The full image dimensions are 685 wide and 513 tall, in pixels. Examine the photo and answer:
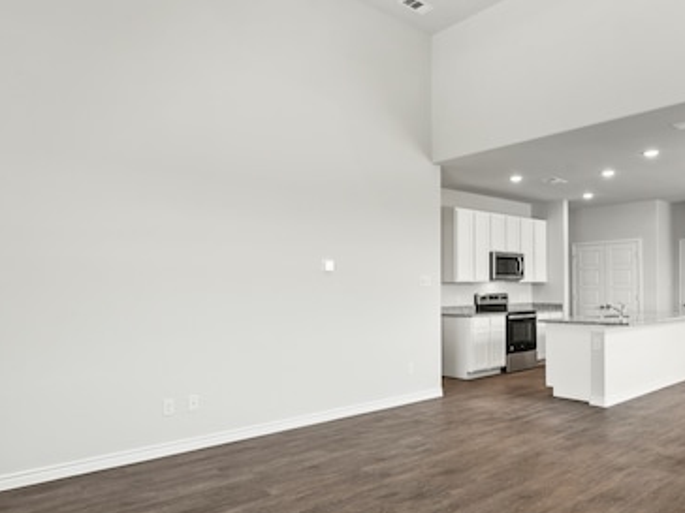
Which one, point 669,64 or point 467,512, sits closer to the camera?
point 467,512

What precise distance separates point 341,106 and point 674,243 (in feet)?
22.4

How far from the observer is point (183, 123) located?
4586 millimetres

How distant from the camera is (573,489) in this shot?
3131 millimetres

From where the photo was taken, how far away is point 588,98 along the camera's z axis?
14.6 feet

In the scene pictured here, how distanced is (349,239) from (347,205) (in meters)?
0.33

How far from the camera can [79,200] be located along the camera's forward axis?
4156mm

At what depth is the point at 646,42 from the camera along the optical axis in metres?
4.01

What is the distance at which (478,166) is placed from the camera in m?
6.26

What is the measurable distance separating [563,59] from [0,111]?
4.26m

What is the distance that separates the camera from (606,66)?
4.30m

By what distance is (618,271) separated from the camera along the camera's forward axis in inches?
355

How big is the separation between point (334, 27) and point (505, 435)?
4.13 meters

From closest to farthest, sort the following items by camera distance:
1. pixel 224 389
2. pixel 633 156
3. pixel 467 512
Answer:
1. pixel 467 512
2. pixel 224 389
3. pixel 633 156

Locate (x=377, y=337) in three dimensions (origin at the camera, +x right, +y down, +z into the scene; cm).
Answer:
(39, 84, 562)

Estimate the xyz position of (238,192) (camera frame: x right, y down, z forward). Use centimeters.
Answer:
(-83, -53, 481)

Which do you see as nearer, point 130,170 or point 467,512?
point 467,512

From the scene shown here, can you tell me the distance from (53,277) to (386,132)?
3.30 metres

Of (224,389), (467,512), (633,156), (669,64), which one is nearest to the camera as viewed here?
(467,512)

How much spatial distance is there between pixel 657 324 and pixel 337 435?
3878 millimetres

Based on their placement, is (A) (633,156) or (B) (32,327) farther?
(A) (633,156)

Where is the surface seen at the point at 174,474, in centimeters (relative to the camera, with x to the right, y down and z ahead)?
(-112, 151, 393)

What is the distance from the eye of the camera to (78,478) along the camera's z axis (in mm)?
3974
